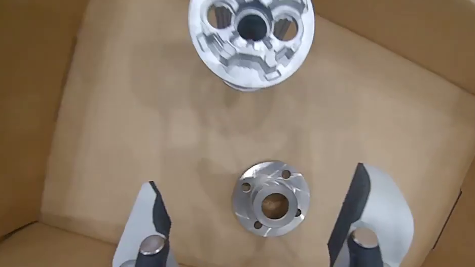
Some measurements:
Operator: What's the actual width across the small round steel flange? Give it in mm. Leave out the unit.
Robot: 56
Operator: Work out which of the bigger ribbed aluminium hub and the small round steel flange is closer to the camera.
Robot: bigger ribbed aluminium hub
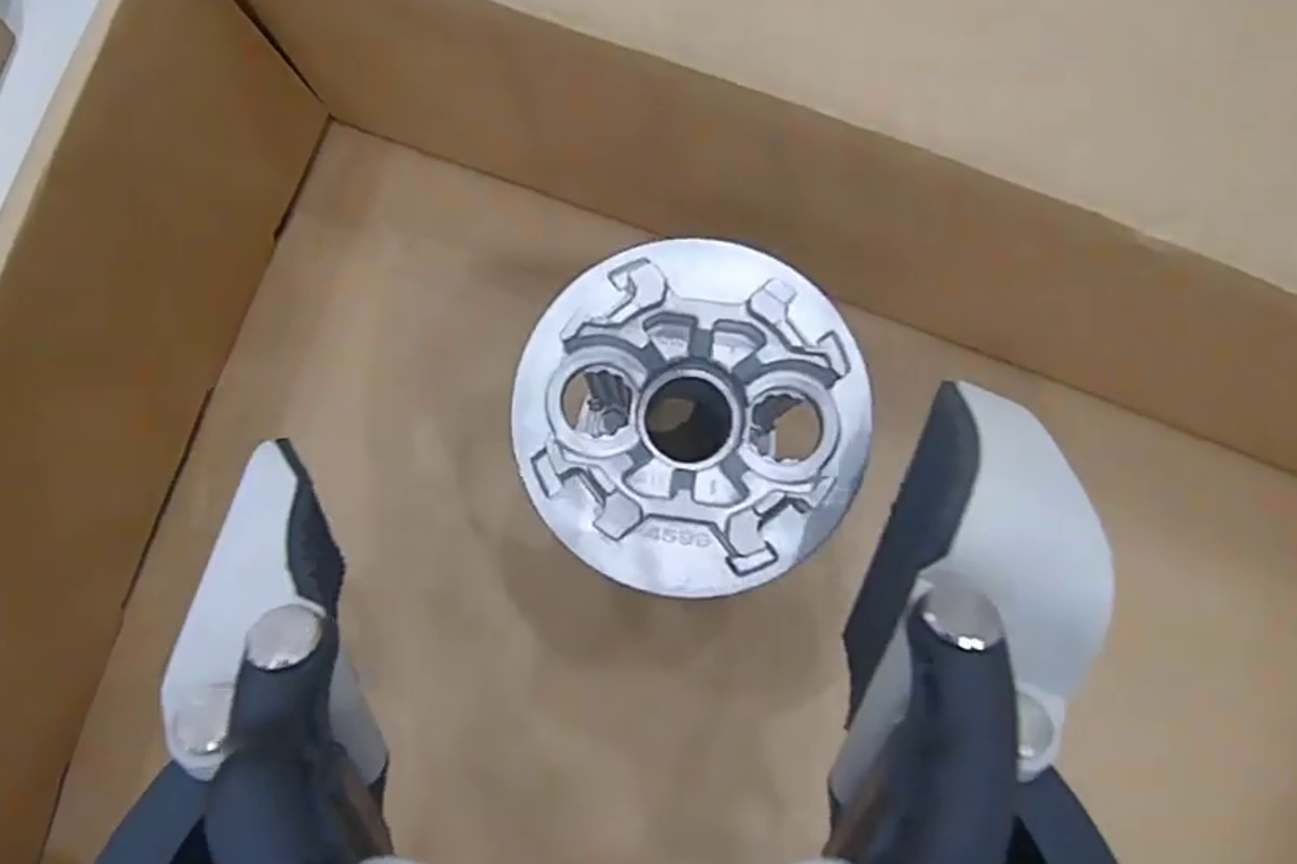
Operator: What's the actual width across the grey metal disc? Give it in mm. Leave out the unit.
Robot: 55
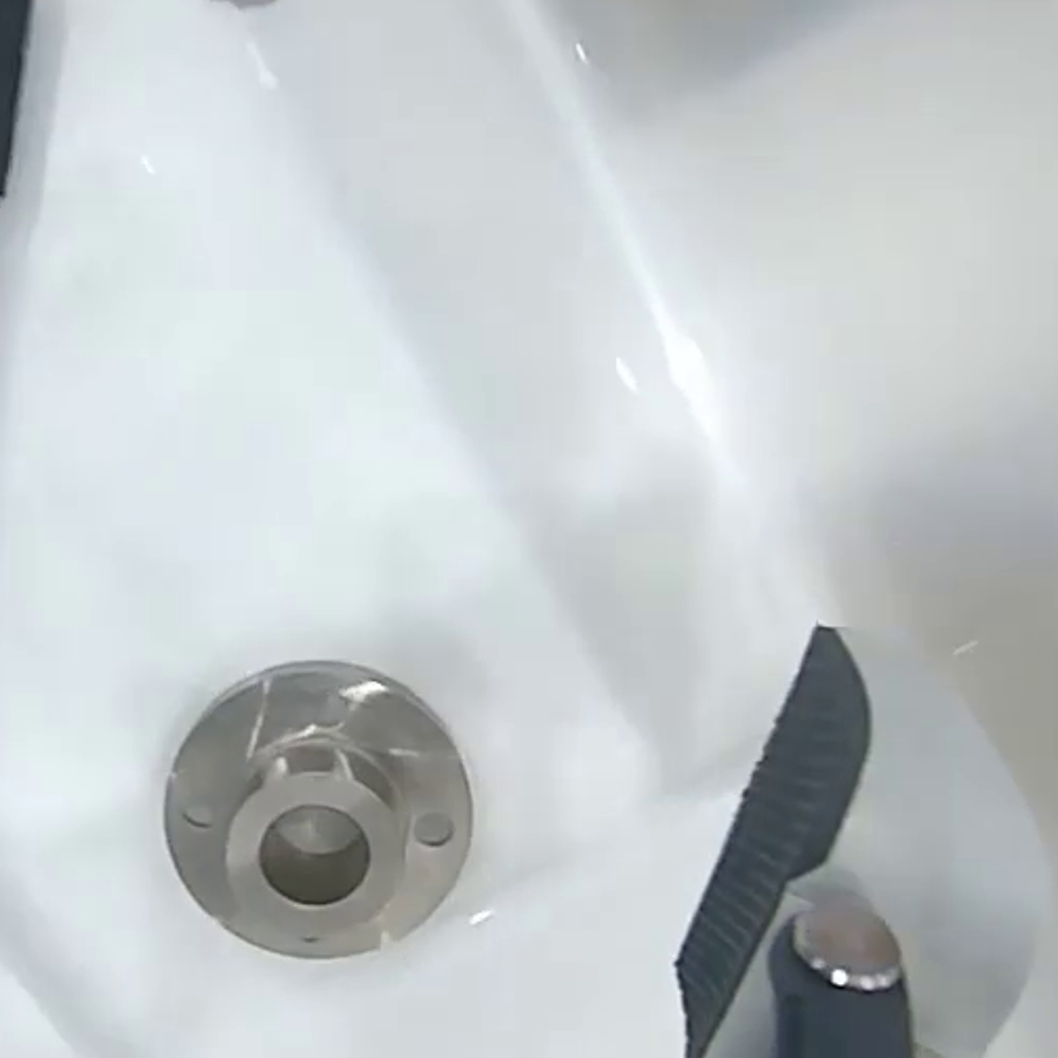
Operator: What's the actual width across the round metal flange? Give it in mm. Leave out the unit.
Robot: 56
